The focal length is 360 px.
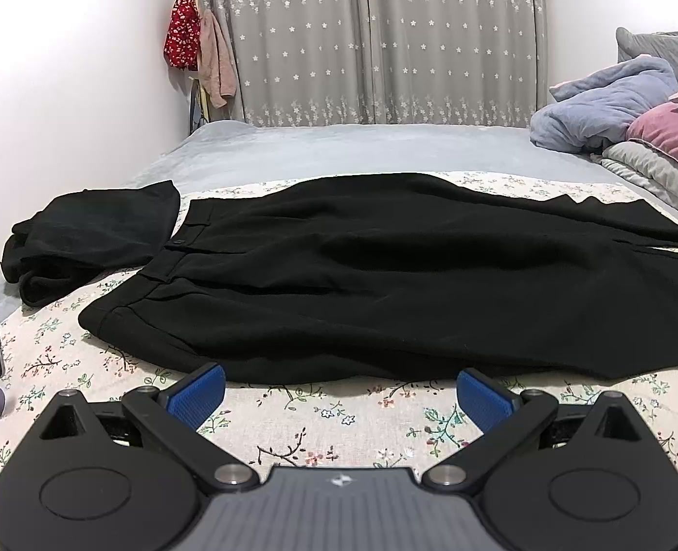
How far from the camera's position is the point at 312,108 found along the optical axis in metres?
2.166

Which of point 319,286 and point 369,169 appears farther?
point 369,169

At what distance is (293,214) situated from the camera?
0.498 metres

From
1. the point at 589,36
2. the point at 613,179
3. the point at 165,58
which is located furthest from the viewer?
the point at 165,58

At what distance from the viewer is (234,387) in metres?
0.251

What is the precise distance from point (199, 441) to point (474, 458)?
0.059m

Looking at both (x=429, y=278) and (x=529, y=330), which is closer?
(x=529, y=330)

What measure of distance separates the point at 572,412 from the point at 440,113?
7.933 feet

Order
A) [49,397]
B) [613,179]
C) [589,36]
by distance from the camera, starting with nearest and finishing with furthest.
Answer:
1. [49,397]
2. [613,179]
3. [589,36]

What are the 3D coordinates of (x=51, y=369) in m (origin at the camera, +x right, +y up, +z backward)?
(-0.284, -0.089, -0.266)

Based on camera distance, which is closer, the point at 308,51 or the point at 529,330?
the point at 529,330

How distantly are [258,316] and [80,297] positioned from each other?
275mm

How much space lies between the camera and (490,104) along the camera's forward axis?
2085 mm

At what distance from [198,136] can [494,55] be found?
1919 millimetres

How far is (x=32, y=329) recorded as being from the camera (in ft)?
1.051

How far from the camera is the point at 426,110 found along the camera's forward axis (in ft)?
7.031

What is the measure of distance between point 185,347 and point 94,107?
164.4 cm

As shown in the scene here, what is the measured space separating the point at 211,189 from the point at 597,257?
0.691 metres

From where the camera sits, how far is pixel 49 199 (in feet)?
3.513

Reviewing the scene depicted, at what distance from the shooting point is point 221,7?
1.795 metres

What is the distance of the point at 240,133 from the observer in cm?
126.5

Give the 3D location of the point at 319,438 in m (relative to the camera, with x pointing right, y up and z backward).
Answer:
(-0.012, -0.100, -0.208)

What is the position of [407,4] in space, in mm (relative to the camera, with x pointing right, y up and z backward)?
(425, 1711, -1786)
